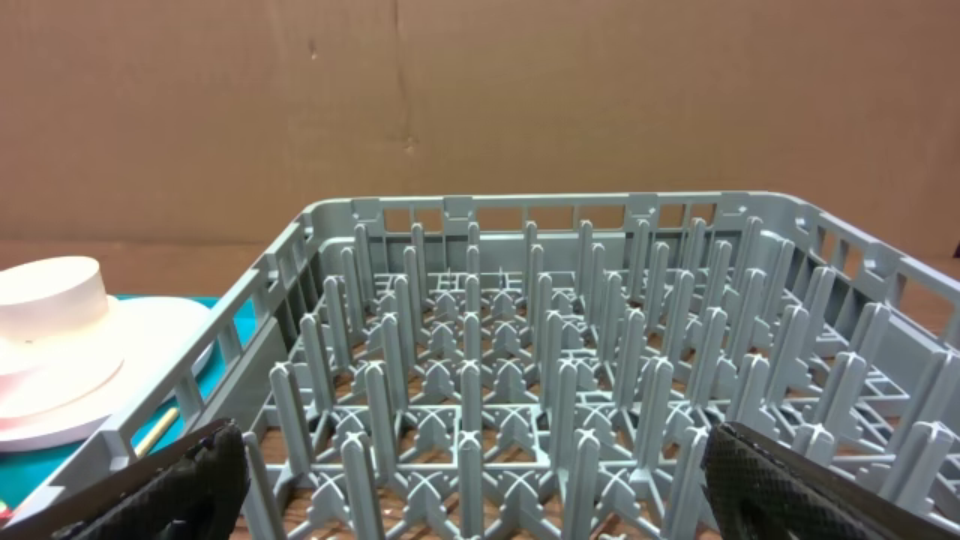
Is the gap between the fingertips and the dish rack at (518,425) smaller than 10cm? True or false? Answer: false
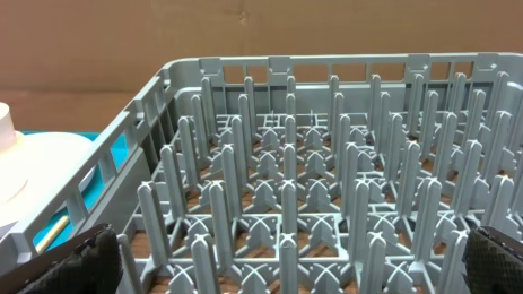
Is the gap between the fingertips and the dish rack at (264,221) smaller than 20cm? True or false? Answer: false
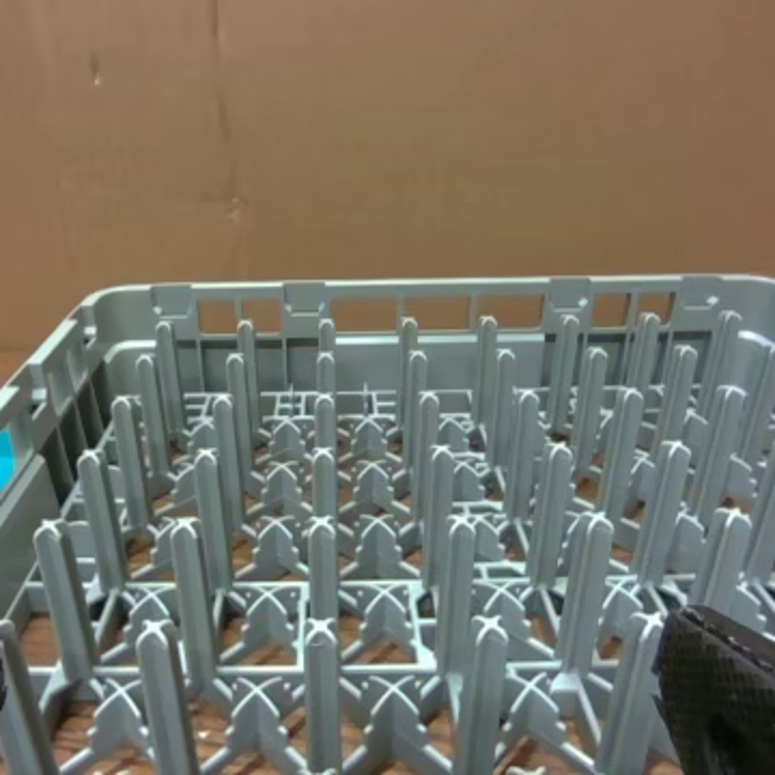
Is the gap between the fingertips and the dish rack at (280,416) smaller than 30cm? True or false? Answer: false
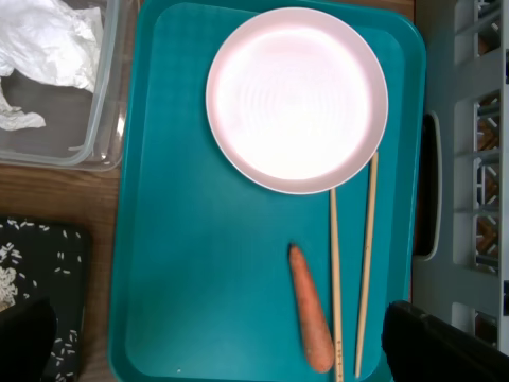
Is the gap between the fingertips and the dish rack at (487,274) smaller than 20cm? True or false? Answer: false
